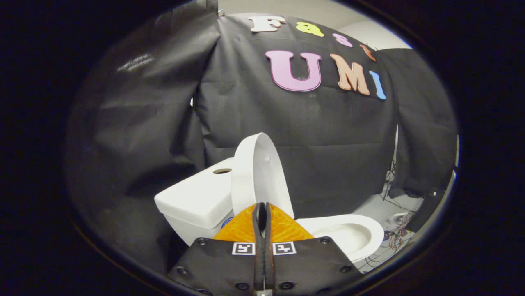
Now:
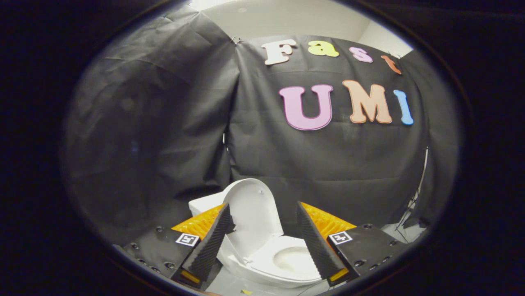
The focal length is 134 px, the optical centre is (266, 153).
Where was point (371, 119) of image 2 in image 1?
[354, 88]
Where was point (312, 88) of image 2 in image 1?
[301, 54]
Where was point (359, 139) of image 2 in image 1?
[346, 105]
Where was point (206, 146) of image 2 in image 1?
[173, 101]
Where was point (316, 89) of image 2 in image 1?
[305, 55]
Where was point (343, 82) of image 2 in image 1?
[331, 54]
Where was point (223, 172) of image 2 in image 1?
[194, 145]
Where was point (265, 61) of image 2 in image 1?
[251, 29]
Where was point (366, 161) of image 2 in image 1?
[354, 126]
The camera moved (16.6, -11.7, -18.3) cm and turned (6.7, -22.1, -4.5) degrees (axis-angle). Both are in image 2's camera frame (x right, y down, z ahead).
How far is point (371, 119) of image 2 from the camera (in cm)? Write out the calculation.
Match in image 1: (354, 88)
Lens distortion: too large to triangulate
Depth ≈ 56.9 cm
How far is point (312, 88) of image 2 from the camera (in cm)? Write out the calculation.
Match in image 1: (301, 54)
Lens distortion: too large to triangulate
Depth ≈ 65.6 cm
